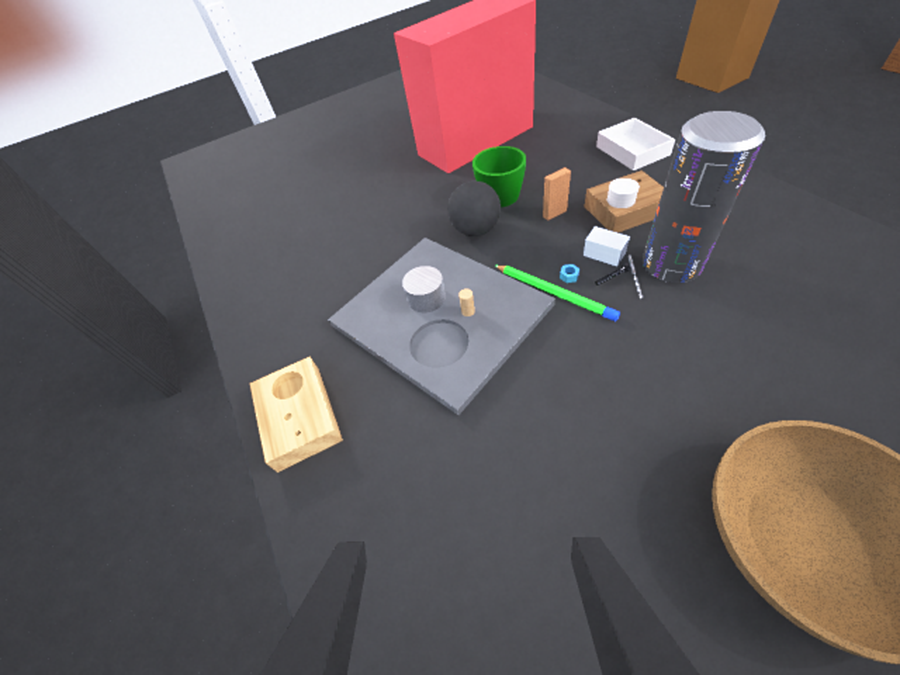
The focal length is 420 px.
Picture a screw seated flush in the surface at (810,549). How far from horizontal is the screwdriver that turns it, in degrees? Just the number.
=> 90
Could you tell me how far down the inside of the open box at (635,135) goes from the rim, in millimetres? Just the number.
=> 17
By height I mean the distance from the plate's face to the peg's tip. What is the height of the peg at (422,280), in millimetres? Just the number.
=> 25
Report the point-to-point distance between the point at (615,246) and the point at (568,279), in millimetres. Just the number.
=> 53
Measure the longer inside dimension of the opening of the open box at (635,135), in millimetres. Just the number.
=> 65
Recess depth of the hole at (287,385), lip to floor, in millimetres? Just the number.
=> 10
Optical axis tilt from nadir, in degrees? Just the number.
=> 38
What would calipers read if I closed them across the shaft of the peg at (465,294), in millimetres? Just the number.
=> 12
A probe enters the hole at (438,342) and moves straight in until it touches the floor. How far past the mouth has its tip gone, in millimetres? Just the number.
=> 5
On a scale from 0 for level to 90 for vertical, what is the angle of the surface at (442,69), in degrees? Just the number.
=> 90
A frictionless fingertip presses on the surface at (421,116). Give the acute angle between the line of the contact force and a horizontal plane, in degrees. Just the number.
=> 0
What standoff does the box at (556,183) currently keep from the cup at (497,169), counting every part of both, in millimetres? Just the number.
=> 35
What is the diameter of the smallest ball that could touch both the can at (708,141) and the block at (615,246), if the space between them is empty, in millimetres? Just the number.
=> 17
